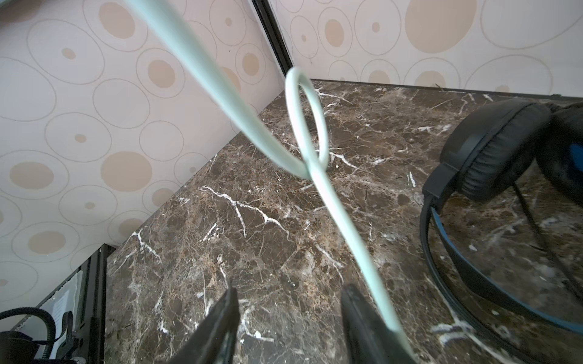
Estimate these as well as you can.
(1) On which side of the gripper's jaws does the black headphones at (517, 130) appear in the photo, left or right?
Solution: Right.
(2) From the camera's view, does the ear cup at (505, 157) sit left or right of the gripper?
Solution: Right.
